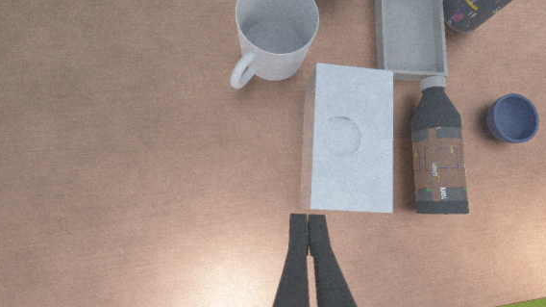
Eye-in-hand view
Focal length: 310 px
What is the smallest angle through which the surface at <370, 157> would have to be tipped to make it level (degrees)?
0 deg.
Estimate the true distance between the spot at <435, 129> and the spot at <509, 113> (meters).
0.16 m.
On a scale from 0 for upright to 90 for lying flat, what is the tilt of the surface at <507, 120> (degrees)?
90 deg.
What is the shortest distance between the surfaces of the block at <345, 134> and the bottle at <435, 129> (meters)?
0.05 m.
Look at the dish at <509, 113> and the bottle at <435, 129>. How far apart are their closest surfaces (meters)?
0.06 m.
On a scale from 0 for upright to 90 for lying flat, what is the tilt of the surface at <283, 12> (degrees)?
3 deg.
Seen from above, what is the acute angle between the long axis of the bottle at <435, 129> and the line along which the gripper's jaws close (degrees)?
86 deg.
